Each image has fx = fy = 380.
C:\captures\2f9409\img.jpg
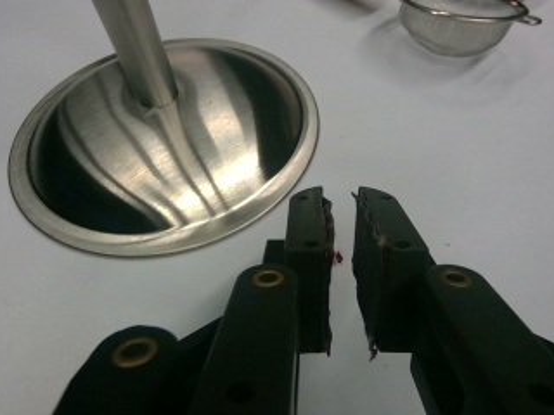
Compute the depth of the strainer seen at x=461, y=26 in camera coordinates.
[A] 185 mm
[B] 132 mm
[A] 185 mm
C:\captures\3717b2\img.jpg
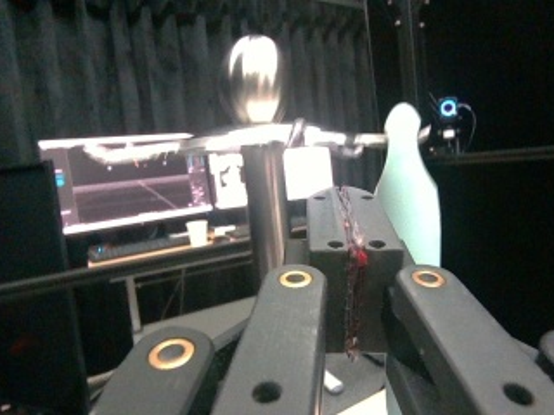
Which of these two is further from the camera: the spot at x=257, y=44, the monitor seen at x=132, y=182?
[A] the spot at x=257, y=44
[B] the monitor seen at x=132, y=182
[B] the monitor seen at x=132, y=182
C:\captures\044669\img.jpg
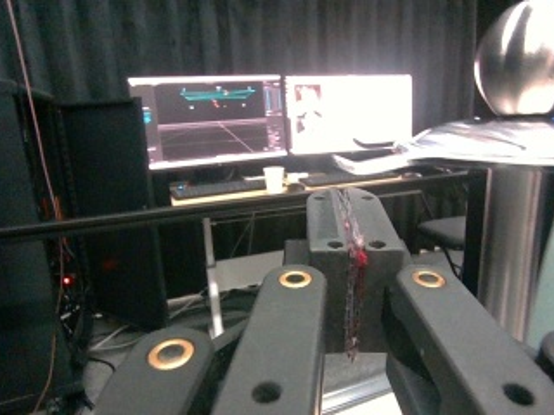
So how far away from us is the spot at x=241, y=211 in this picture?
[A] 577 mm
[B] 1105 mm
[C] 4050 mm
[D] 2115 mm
[B] 1105 mm
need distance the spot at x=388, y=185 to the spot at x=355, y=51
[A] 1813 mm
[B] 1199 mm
[B] 1199 mm
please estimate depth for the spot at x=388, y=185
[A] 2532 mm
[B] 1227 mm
[B] 1227 mm
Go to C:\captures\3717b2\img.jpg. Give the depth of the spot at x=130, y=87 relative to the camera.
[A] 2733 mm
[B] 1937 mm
[B] 1937 mm
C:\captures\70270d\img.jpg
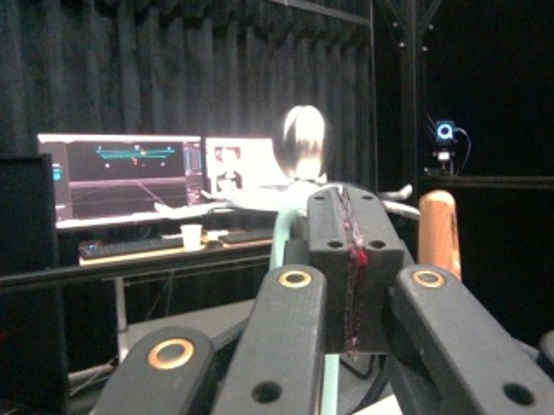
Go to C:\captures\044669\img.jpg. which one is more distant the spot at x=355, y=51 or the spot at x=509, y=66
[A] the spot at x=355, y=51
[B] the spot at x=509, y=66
[A] the spot at x=355, y=51
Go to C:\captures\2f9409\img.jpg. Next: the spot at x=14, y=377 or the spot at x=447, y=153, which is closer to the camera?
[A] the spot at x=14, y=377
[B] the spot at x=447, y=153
[A] the spot at x=14, y=377
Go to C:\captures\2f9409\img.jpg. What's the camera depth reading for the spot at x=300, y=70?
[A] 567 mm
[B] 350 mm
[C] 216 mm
[C] 216 mm
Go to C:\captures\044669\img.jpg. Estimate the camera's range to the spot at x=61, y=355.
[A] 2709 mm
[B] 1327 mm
[B] 1327 mm
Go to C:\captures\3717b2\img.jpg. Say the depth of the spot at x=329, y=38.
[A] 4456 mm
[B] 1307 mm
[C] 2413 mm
[C] 2413 mm
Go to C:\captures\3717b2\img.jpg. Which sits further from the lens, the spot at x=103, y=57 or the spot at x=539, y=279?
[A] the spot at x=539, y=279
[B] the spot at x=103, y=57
[B] the spot at x=103, y=57
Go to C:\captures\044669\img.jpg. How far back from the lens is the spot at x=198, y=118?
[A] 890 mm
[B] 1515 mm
[B] 1515 mm
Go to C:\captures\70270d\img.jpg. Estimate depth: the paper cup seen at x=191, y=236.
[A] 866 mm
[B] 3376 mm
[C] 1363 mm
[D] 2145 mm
[C] 1363 mm
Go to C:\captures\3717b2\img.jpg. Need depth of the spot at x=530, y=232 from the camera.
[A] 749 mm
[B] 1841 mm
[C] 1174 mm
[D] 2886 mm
[C] 1174 mm
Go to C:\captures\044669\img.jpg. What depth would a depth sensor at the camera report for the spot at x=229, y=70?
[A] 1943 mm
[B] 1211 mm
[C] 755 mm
[A] 1943 mm
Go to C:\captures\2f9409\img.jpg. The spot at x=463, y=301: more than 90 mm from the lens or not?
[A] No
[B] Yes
[A] No
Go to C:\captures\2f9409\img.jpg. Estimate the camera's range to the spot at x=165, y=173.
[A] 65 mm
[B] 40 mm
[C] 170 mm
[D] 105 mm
[C] 170 mm
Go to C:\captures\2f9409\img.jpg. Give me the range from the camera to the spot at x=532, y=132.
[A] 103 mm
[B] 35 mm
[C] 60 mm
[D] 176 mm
[D] 176 mm
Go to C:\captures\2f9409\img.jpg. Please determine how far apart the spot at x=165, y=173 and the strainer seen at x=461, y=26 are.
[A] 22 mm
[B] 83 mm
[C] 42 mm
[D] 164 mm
[D] 164 mm
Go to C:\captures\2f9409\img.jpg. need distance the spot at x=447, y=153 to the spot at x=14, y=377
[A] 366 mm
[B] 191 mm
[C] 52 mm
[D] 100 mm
[B] 191 mm
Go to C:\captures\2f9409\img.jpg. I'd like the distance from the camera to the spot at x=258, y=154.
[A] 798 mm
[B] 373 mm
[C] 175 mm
[C] 175 mm
